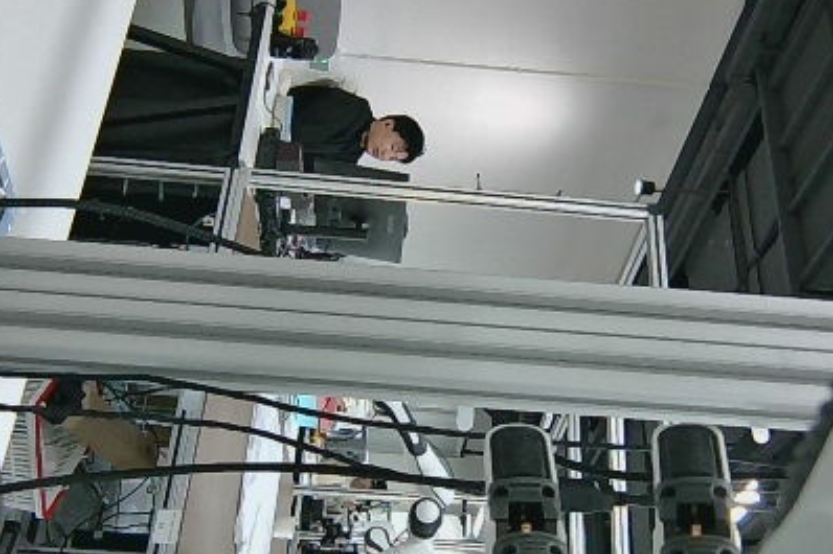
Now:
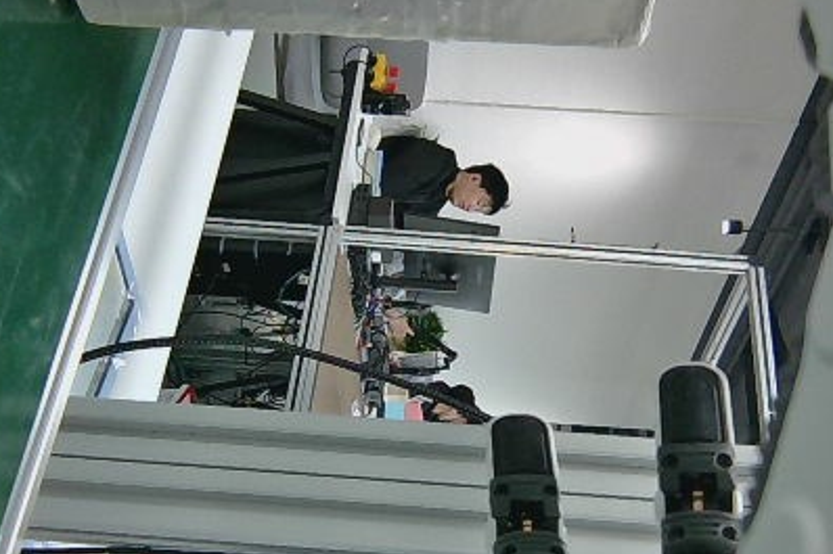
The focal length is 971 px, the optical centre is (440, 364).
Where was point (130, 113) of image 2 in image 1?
out of view
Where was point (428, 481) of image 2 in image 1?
[253, 310]
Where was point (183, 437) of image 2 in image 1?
[21, 271]
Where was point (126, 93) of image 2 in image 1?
out of view
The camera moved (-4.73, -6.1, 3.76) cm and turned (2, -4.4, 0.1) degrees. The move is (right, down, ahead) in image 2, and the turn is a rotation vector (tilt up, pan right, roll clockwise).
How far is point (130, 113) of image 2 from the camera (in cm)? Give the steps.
Same point in image 1: out of view, so can't triangulate
Depth ≈ 34.2 cm
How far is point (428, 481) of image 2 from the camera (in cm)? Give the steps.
Same point in image 1: (253, 310)
Lens distortion: small
Corrected for the turn = (253, 310) rotated by (-2, 4.4, -0.1) degrees = (329, 345)
Parallax in y = 345 − 481 = -136 px
Pixels from centre = 345 − 364 = -19 px
Depth = (focal length × move down − pixels from centre × move ahead) / parallax = (971 × (-6.1) − (-19) × 3.76) / (-136) = (-5923.1 − (-71.44)) / (-136) = -5851.66 / (-136) = 43.0 cm
